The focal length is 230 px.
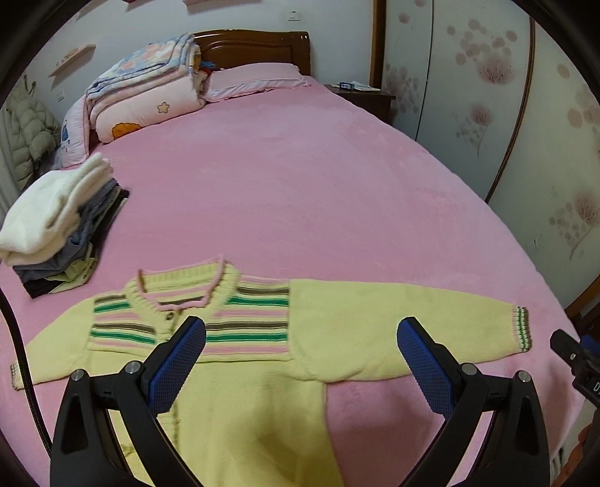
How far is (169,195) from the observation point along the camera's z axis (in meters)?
0.416

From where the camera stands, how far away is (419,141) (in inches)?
50.91

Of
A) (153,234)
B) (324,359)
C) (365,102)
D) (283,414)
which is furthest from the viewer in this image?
(365,102)

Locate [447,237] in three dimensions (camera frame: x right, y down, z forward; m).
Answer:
(0.231, -0.026, 0.307)

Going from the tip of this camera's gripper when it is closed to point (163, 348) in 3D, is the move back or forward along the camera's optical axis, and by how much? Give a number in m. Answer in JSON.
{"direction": "back", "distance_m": 0.053}

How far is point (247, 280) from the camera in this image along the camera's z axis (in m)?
0.271

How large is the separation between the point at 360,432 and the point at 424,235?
27.9cm

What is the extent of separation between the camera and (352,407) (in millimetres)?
173

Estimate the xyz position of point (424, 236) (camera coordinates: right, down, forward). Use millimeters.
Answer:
(188, -27, 311)

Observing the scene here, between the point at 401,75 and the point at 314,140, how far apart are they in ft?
4.575

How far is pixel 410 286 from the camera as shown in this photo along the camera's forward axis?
0.248 meters

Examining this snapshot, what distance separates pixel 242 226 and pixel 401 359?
0.280 meters

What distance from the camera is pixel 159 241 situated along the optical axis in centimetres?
33.0

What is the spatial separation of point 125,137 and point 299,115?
885 mm

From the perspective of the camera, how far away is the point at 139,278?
0.266m

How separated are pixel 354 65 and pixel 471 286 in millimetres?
1939

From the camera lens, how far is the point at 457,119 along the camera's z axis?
2.897 feet

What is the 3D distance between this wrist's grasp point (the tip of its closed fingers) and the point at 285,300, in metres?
0.119

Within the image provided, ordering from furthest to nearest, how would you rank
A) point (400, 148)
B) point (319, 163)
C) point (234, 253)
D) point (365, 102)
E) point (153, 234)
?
point (365, 102), point (400, 148), point (319, 163), point (153, 234), point (234, 253)

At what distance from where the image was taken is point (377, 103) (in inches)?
51.04

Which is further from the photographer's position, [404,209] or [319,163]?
[319,163]

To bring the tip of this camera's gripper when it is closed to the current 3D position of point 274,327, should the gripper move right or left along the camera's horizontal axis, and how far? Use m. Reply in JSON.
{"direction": "left", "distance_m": 0.025}

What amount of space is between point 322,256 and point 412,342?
212 mm

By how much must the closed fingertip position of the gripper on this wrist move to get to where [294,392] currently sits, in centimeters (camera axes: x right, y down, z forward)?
(-0.4, 9.1, 5.3)

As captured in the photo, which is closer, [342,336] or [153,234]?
[342,336]

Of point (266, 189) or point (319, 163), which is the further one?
point (319, 163)

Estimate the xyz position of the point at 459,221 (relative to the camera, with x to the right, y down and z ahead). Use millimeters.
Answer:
(283, -58, 333)
